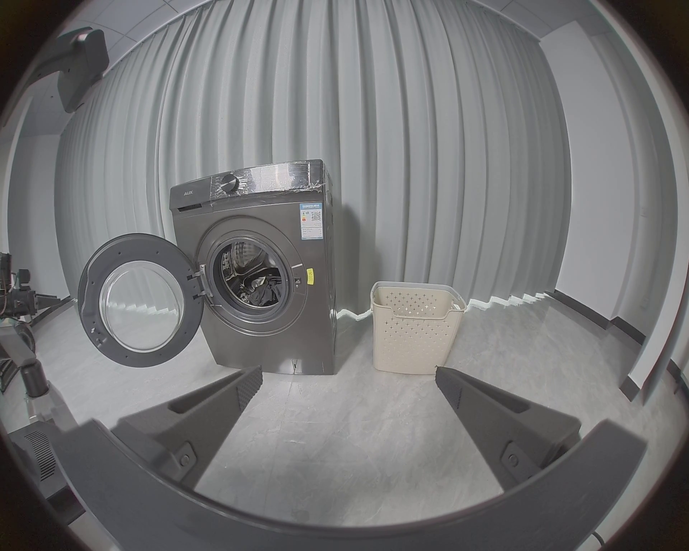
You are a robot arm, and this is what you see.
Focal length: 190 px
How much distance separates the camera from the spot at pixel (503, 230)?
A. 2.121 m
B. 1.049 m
B.
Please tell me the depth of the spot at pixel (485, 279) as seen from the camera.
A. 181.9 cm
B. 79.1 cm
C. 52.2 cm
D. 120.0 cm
D.
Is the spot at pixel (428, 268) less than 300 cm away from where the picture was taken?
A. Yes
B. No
A.
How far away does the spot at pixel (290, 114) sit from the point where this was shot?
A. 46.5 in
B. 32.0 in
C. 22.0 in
B.
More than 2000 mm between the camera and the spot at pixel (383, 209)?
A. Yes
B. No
B.
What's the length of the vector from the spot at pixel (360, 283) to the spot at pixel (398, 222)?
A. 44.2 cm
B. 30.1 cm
A.
